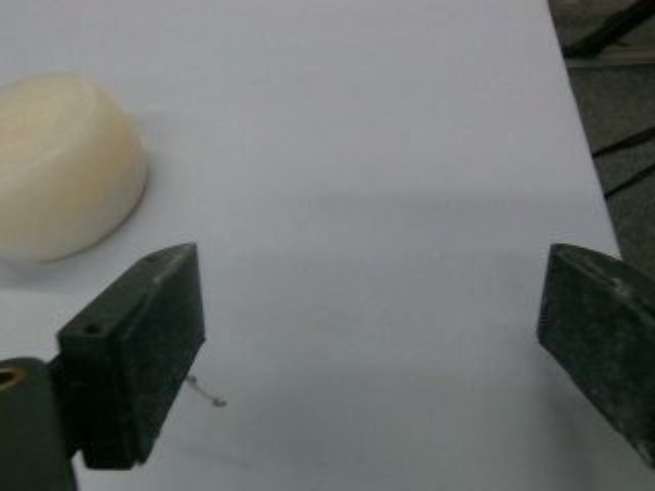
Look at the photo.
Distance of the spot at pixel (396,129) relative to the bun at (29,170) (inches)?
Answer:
roughly 4.7 in
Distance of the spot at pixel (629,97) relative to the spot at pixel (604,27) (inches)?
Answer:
roughly 7.5 in
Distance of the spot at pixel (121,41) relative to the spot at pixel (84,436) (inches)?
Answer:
roughly 9.2 in
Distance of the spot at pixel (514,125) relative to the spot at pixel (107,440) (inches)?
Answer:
roughly 5.9 in
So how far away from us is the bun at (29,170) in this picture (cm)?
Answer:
I'd say 13.2 cm.
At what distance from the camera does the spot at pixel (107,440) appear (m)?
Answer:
It's 0.066 m away.
